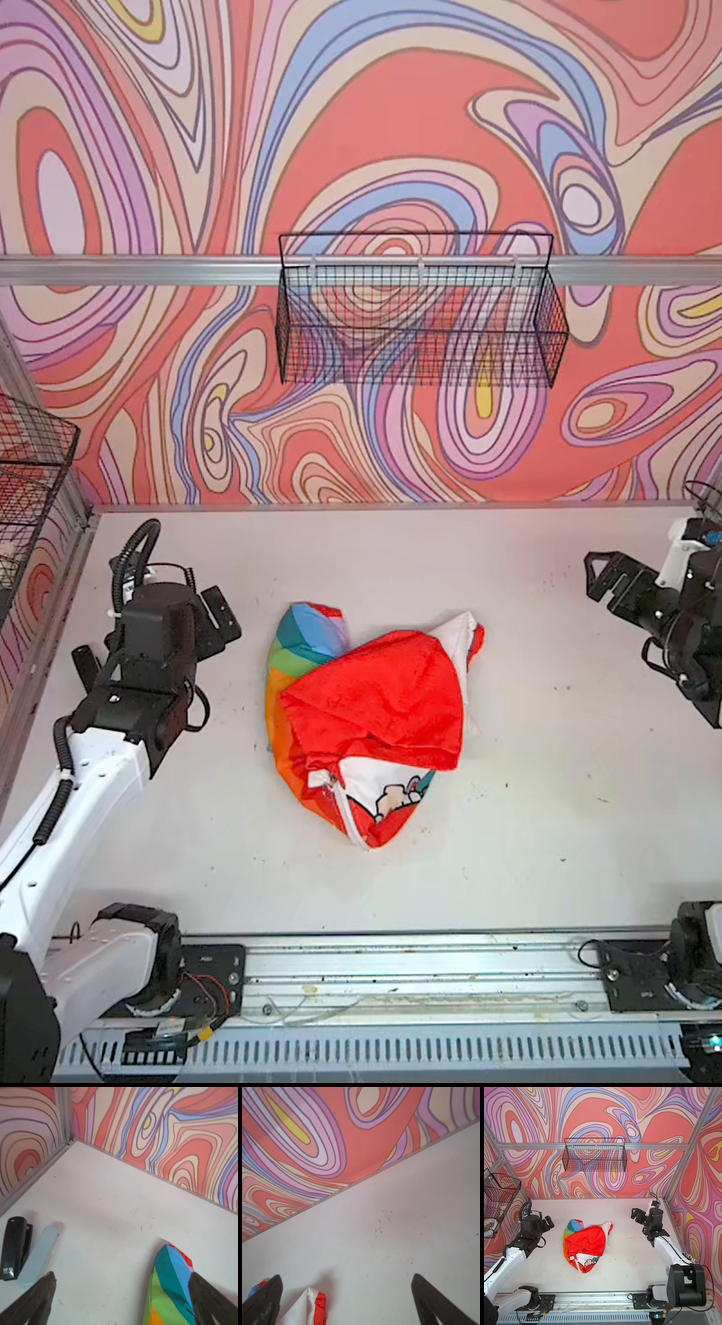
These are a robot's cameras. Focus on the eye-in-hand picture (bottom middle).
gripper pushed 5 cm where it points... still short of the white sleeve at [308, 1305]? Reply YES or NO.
YES.
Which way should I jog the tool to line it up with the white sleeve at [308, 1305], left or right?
left
